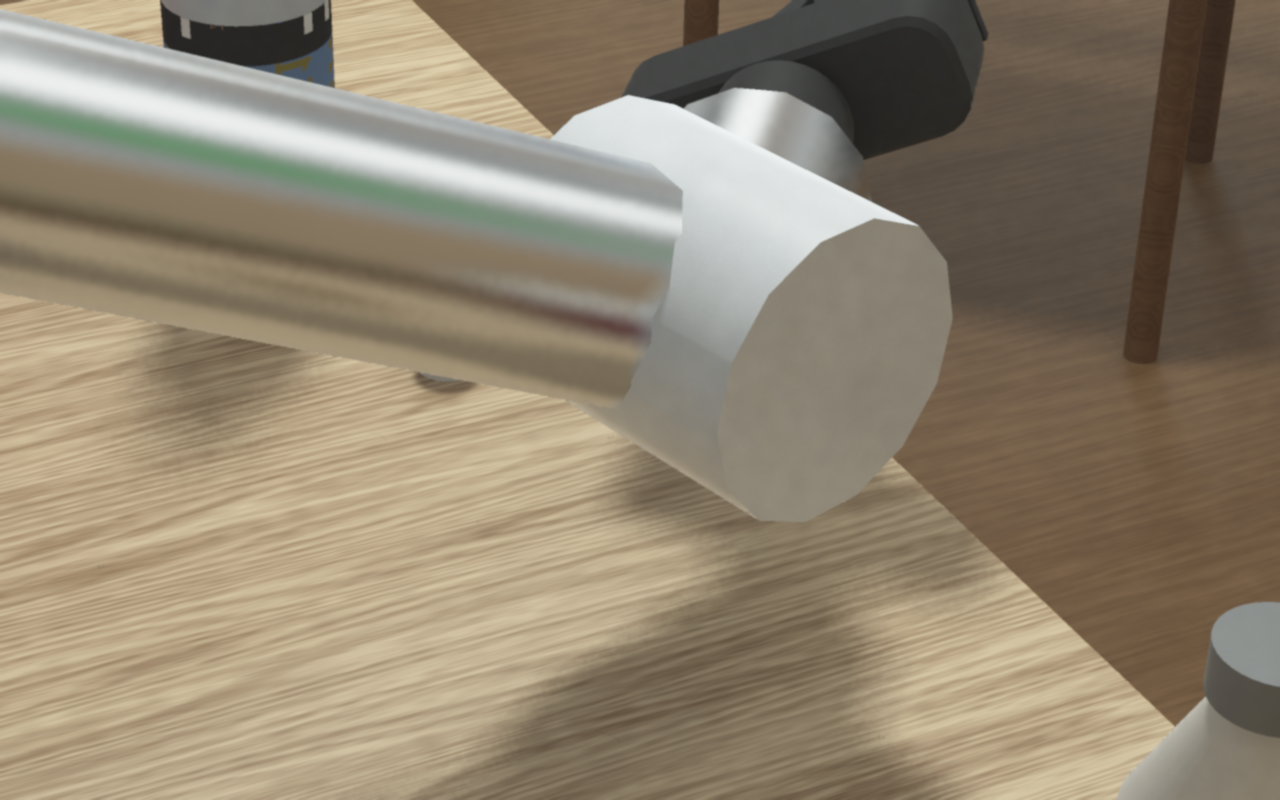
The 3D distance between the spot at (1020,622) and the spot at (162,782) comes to 267 mm.
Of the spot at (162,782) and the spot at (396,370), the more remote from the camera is the spot at (396,370).
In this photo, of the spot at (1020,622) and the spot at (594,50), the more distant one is the spot at (594,50).
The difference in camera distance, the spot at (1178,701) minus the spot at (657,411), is 1092 mm.
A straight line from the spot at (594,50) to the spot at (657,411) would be 1999 mm long.
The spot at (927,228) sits 2388 mm from the camera.
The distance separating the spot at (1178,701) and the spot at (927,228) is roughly 678 mm.
